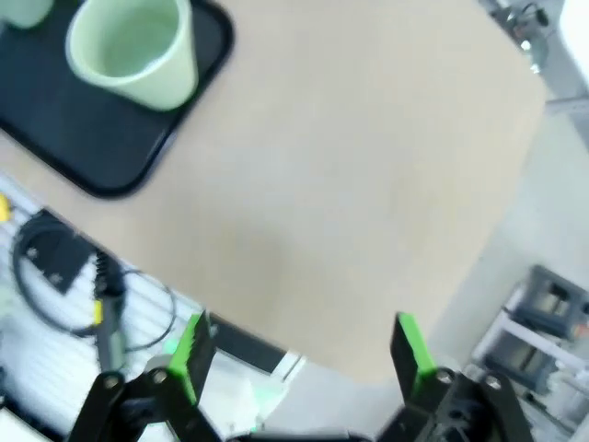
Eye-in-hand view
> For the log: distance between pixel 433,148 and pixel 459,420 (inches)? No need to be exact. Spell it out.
fifteen inches
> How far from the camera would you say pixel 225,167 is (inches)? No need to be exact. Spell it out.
fourteen inches
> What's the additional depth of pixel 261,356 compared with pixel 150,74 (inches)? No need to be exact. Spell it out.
fourteen inches
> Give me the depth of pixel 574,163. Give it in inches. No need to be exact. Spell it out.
sixty-three inches
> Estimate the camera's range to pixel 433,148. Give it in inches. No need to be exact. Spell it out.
sixteen inches
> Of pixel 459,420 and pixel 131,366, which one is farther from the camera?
pixel 131,366
